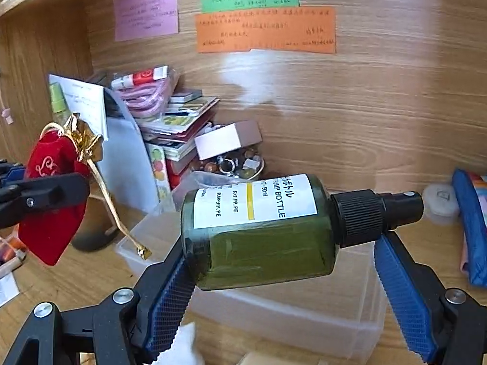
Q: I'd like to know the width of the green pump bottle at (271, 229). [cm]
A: Around 3.7 centimetres
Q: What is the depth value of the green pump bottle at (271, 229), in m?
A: Around 0.094 metres
